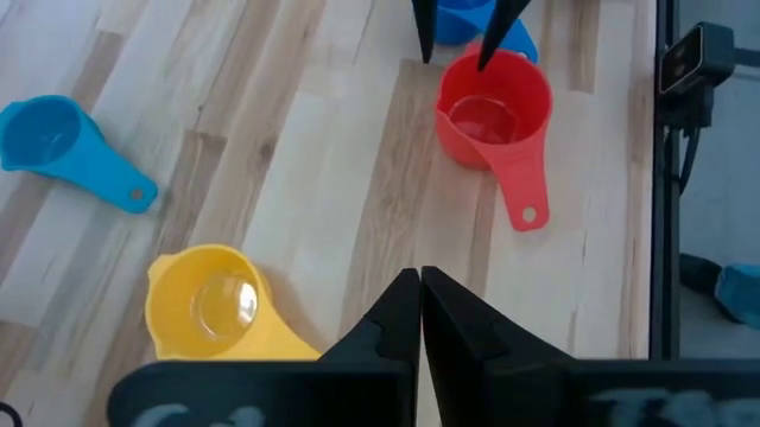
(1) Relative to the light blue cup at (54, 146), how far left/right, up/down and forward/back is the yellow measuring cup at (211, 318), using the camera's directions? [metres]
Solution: right: 0.155, then down: 0.138, then back: 0.038
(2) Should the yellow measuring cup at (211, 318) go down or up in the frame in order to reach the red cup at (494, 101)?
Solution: up
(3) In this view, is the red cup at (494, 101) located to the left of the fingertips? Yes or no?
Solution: No
